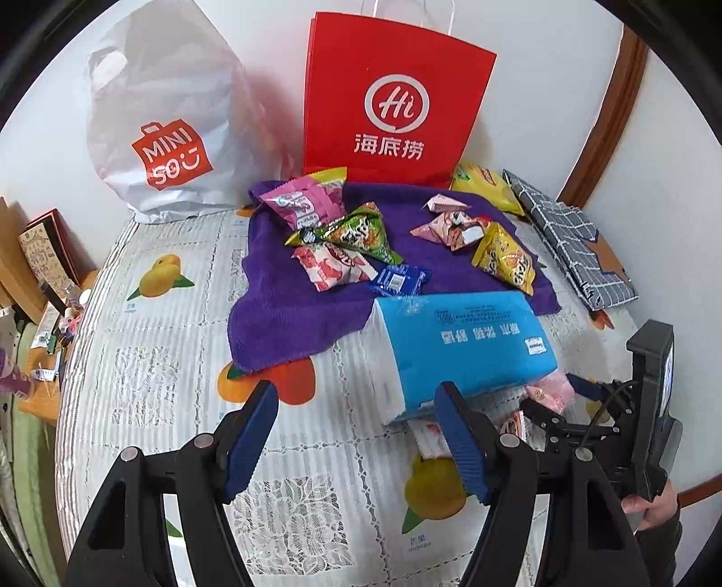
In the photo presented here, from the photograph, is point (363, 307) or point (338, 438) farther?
point (363, 307)

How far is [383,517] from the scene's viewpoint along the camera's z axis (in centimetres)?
15.9

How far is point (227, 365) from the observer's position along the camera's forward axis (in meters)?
0.216

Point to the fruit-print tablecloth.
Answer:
[149, 361]

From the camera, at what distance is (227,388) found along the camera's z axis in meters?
0.204

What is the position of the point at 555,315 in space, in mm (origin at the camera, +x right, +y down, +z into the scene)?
(273, 3, 310)

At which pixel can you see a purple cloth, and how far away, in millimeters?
[280,316], 211 millimeters

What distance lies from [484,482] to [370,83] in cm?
37.2

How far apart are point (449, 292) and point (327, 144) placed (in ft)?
0.796

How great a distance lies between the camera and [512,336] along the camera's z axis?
19.9cm

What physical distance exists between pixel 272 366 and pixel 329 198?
17.2cm

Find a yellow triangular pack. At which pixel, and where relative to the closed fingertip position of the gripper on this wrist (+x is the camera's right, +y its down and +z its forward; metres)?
(505, 261), offset (0.169, -0.094, 0.147)

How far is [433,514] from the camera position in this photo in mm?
161

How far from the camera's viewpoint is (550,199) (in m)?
0.510

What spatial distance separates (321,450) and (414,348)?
0.333 feet

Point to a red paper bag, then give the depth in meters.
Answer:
(392, 99), 0.267 meters

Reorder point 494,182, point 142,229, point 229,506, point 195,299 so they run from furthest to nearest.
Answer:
point 494,182
point 142,229
point 195,299
point 229,506

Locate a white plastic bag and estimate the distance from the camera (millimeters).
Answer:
(167,122), 191 millimeters

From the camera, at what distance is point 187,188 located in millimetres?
278

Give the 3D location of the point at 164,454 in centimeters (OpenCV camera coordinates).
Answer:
(-6.4, 4.7, 6.7)

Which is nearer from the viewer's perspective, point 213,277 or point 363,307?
point 363,307

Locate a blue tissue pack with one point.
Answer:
(460, 342)

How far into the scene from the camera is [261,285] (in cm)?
22.5
